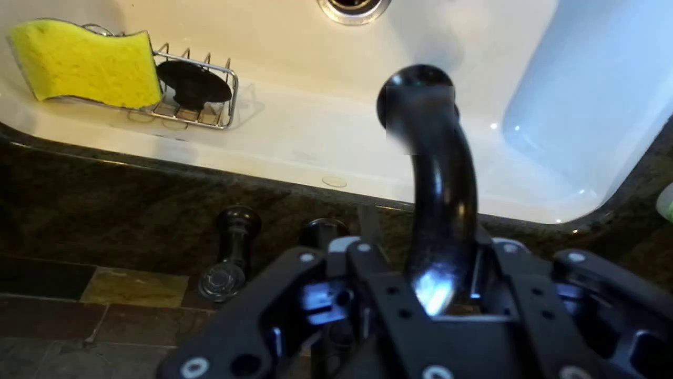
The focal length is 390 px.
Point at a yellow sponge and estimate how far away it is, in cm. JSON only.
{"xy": [80, 63], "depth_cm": 37.1}
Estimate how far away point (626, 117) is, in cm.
48.6
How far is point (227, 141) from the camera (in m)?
0.446
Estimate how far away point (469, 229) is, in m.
0.140
